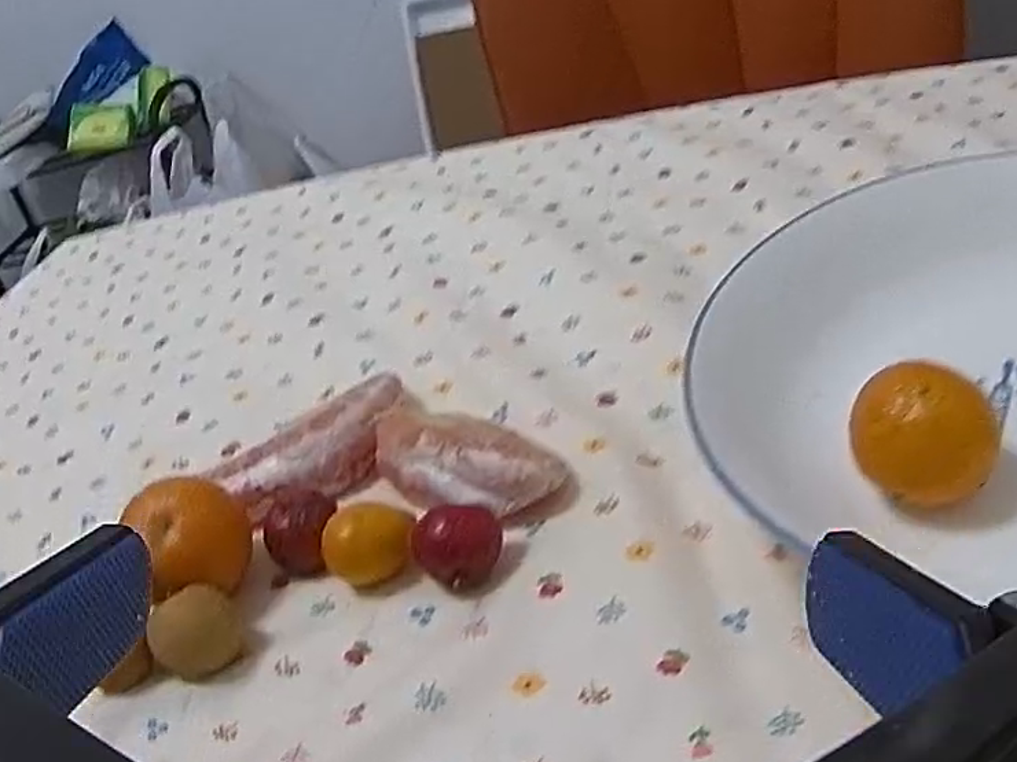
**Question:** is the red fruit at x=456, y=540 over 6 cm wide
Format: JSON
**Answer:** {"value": false}

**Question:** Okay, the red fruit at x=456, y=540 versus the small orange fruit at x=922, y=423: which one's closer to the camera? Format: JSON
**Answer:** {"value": "small orange fruit"}

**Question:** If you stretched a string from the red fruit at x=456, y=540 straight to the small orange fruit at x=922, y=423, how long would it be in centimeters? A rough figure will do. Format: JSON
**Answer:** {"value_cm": 13}

